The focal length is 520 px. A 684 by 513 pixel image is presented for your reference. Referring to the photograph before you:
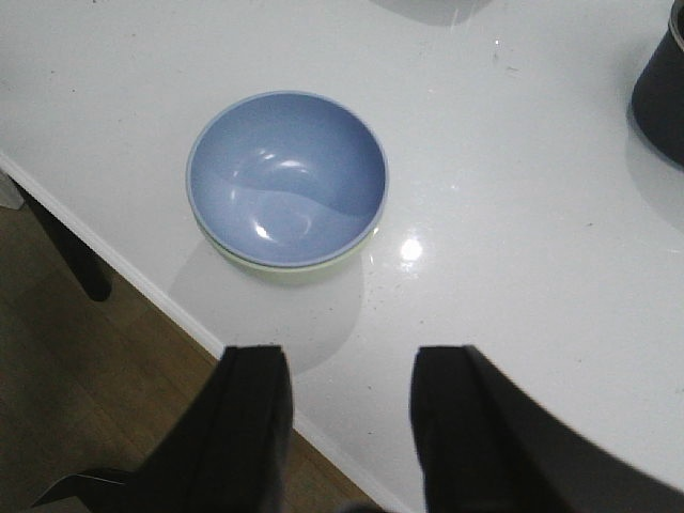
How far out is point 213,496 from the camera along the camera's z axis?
73 mm

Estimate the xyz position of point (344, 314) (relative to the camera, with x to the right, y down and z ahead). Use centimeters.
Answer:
(0.4, 5.1, 37.7)

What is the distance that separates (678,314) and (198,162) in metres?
0.361

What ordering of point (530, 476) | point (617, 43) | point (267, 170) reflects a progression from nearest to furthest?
point (530, 476) < point (267, 170) < point (617, 43)

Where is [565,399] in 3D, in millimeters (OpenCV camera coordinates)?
(150, 102, 349)

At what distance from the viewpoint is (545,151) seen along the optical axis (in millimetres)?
472

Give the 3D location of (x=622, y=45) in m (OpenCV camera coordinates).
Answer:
(0.300, -0.210, 0.561)

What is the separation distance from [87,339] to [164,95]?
84.7 cm

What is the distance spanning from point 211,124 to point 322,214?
0.343 feet

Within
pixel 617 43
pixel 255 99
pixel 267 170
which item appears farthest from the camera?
pixel 617 43

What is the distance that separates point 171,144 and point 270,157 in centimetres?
11.0

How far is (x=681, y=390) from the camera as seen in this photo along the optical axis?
13.97 inches

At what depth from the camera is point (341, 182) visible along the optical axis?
400 mm

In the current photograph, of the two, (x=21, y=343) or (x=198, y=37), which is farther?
(x=21, y=343)

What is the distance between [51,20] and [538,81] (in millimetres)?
494

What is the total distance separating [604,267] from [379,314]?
0.179 m

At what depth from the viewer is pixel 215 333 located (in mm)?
366

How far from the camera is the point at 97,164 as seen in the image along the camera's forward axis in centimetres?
44.3

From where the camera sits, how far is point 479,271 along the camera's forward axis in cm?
40.0

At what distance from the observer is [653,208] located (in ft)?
1.444

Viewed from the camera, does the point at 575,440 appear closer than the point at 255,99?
Yes

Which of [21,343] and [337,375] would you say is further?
[21,343]

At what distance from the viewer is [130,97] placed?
48.6cm
